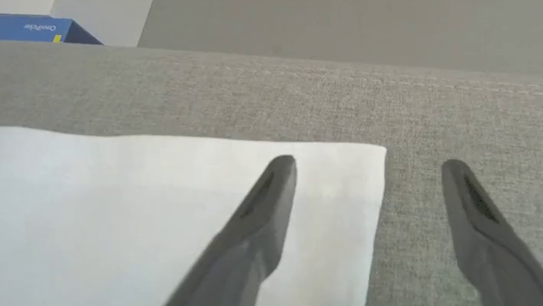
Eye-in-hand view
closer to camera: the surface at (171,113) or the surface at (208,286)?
surface at (208,286)
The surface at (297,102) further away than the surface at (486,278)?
yep
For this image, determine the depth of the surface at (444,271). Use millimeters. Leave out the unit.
109
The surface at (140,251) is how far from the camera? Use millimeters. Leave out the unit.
134
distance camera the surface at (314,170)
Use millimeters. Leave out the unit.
129
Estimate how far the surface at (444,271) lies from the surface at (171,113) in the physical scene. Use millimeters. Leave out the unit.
117
